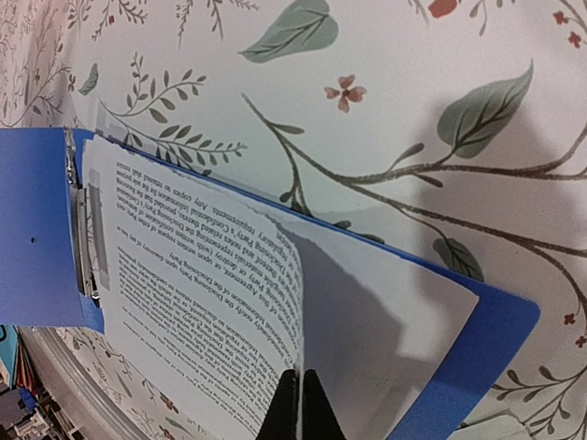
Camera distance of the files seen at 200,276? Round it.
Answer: ~13cm
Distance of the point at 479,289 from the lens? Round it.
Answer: ~8cm
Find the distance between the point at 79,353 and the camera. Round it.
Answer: ~28cm
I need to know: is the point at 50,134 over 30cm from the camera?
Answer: no
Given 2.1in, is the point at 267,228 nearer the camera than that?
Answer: no
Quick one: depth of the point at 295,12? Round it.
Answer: ~8cm
